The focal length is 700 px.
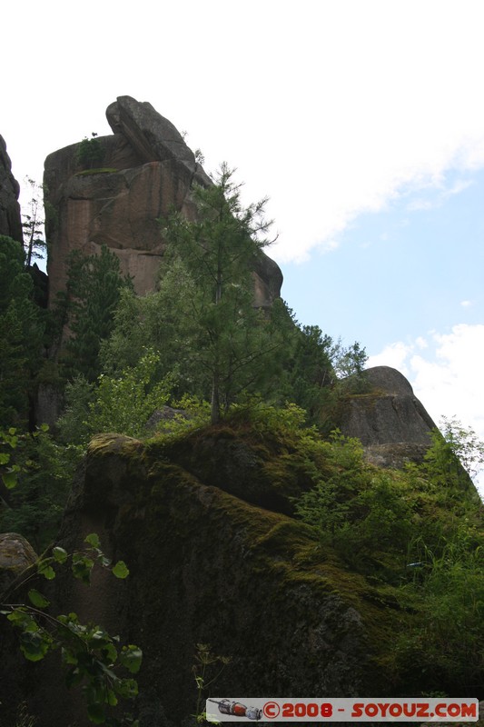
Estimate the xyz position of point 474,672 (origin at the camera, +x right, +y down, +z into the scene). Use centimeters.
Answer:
(193, 256, 584)

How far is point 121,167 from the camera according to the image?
48250 mm

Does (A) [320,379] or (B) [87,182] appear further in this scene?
(B) [87,182]

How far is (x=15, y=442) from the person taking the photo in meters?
3.42

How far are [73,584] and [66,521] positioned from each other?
114 centimetres

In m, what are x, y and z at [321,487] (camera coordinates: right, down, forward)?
(0.99, 1.55, 8.77)

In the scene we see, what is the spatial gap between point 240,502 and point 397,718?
341 centimetres

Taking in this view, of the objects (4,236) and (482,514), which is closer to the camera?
(482,514)

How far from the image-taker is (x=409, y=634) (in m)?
6.39

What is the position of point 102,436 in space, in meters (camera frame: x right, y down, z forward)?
(-2.19, 1.15, 11.02)

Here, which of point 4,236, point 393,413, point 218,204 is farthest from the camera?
point 4,236

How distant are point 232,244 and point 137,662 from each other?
9.14 m

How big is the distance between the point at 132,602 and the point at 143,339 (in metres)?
20.8

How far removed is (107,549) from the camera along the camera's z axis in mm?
9438

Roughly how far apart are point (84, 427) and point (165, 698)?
16.1 m

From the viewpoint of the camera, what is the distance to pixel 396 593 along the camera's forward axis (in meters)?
6.94

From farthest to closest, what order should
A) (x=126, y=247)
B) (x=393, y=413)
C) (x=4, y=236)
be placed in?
(x=126, y=247)
(x=4, y=236)
(x=393, y=413)

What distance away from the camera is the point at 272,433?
10.1m

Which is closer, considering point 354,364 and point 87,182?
point 354,364

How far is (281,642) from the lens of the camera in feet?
22.8

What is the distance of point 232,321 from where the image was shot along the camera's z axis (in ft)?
35.1

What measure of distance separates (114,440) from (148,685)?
12.5 ft

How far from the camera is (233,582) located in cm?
787
